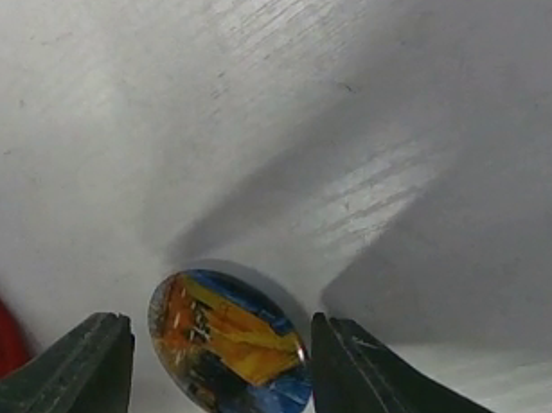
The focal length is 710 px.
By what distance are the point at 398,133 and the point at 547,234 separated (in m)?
0.030

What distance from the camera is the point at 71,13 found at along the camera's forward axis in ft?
0.442

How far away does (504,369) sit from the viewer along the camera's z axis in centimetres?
14.3

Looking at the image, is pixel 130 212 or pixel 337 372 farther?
pixel 130 212

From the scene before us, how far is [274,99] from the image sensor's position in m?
0.129

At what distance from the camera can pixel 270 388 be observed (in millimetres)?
160

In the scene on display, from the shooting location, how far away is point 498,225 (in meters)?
0.126

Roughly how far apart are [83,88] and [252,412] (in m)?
0.083

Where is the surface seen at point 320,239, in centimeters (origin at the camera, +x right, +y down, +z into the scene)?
(0.9, 0.7, 14.2)

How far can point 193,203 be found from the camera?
150 mm

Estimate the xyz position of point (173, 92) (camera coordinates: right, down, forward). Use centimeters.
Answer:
(-2.0, -2.2, 13.6)

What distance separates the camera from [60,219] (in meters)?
0.168

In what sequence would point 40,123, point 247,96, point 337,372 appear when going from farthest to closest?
point 40,123 → point 247,96 → point 337,372

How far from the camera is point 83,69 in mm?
141

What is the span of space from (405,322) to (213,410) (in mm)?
55

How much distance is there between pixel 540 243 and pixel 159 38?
0.077 metres

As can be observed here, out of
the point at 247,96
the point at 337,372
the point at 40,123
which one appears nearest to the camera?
the point at 337,372

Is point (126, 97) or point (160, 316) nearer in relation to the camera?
point (126, 97)

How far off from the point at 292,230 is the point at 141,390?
0.080 m

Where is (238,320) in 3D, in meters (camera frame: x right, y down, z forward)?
(-0.009, 0.025, 0.156)

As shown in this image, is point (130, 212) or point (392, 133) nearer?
point (392, 133)

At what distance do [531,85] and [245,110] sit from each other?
50 mm

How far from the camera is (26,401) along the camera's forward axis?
0.085 metres
